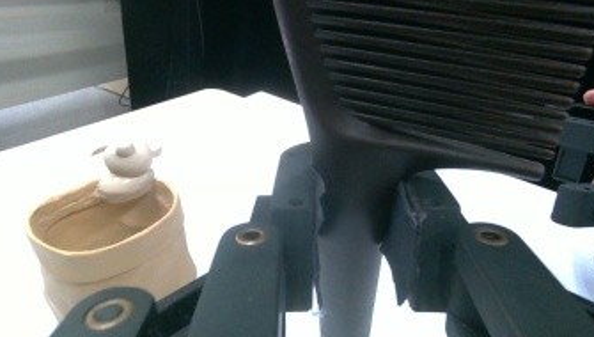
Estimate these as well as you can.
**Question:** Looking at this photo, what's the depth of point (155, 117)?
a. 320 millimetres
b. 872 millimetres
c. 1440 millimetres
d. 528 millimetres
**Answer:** d

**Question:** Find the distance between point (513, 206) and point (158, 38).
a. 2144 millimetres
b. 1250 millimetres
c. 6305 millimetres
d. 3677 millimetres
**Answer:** b

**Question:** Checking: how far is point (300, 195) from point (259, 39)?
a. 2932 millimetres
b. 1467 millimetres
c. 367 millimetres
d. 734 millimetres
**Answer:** b

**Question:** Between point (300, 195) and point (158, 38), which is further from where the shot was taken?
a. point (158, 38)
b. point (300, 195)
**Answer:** a

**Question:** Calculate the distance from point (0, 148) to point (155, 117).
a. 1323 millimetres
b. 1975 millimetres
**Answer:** a

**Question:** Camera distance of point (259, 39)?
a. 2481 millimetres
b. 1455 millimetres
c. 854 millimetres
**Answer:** b

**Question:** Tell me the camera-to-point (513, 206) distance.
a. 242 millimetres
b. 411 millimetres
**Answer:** b

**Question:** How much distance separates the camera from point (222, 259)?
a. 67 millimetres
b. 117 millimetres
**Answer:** a

